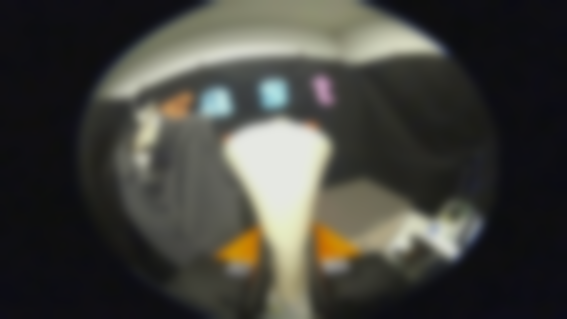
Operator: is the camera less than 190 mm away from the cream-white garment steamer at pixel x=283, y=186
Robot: Yes
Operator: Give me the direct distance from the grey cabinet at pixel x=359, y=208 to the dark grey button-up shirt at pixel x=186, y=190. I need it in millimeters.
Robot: 536
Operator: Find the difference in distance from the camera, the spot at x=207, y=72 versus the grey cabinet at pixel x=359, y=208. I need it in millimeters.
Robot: 248
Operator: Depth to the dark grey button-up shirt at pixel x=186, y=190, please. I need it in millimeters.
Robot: 284
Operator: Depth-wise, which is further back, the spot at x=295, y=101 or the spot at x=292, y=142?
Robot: spot at x=295, y=101
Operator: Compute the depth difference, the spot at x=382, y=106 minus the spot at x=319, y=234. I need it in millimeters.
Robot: 786
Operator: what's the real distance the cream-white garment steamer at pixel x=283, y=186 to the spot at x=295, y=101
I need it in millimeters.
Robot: 1003
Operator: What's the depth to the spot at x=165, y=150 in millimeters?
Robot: 247
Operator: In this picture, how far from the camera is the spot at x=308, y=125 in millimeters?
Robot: 1036
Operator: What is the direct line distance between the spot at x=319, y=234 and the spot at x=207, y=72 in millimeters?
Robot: 1171
